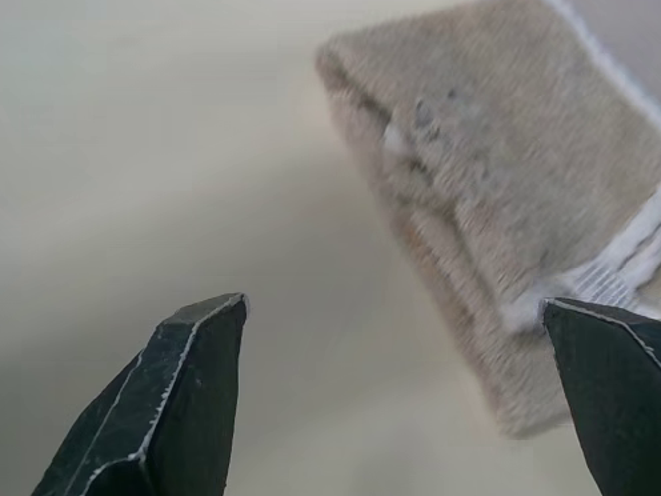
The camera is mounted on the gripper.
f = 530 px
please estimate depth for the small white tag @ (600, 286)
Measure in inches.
It's about 7.0 inches away.

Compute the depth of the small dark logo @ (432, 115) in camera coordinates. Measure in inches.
The depth is 7.7 inches.

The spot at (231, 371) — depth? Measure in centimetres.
Looks like 9.1 centimetres.

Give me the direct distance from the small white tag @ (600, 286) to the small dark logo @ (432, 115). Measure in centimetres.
Roughly 8.6 centimetres in a straight line.

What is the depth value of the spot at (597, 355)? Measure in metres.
Roughly 0.081 metres.

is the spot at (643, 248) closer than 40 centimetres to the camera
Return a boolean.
true

